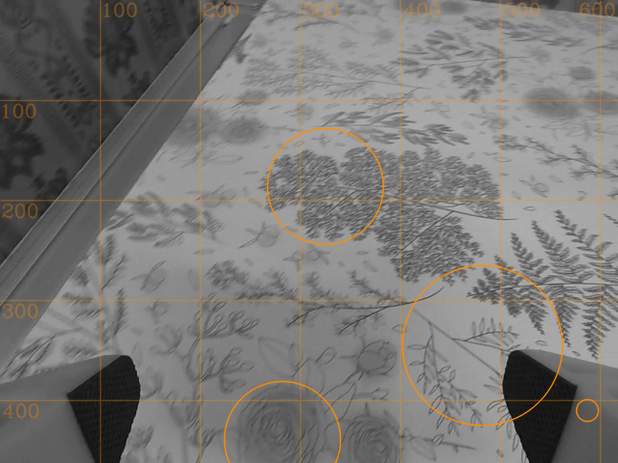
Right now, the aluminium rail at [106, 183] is 9.6 in from the gripper tips.
